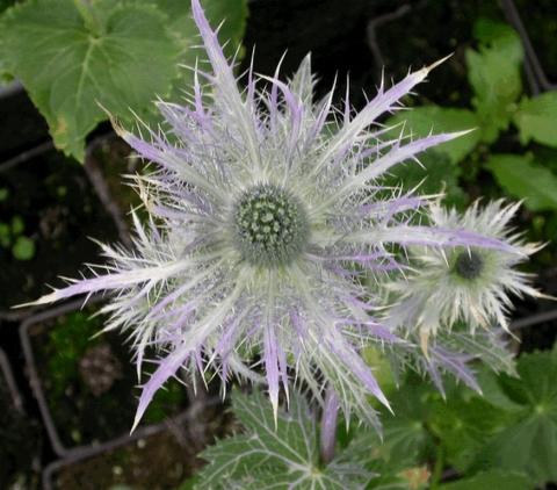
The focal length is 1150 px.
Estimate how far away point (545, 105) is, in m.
0.556
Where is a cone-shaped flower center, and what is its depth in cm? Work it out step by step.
Location: (269, 225)
Endpoints: (260, 185), (279, 265)
Size in the image = √((279 - 260)² + (265 - 185)²) = 82 px
Physical size ≈ 2.6 cm
Depth = focal length × physical size / size in the image = 1150 × 2.6 / 82 = 36.5 cm
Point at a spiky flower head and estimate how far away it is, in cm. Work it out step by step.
Location: (462, 275)
Endpoints: (403, 330), (519, 206)
Size in the image = √((519 - 403)² + (330 - 206)²) = 170 px
Physical size ≈ 6.0 cm
Depth = focal length × physical size / size in the image = 1150 × 6.0 / 170 = 40.6 cm
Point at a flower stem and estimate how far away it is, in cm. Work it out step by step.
Location: (328, 425)
Endpoints: (326, 463), (331, 387)
Size in the image = √((331 - 326)² + (463 - 387)²) = 76 px
Physical size ≈ 3.0 cm
Depth = focal length × physical size / size in the image = 1150 × 3.0 / 76 = 45.4 cm
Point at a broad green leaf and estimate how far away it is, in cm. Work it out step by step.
Location: (496, 78)
Endpoints: (491, 142), (498, 26)
Size in the image = √((498 - 491)² + (142 - 26)²) = 116 px
Physical size ≈ 5.7 cm
Depth = focal length × physical size / size in the image = 1150 × 5.7 / 116 = 56.5 cm
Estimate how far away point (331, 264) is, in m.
0.359
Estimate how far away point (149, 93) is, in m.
0.472
